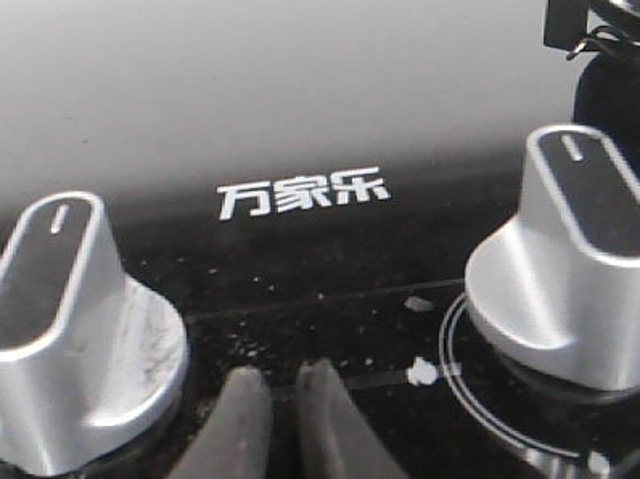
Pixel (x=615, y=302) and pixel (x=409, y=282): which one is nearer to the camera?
pixel (x=615, y=302)

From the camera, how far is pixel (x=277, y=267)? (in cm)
19.6

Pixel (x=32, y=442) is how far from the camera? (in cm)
13.2

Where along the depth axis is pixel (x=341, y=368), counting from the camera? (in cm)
16.9

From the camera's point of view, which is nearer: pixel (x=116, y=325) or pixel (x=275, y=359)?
pixel (x=116, y=325)

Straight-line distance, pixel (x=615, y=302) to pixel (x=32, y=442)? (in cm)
9.8

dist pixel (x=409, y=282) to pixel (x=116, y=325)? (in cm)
7.2

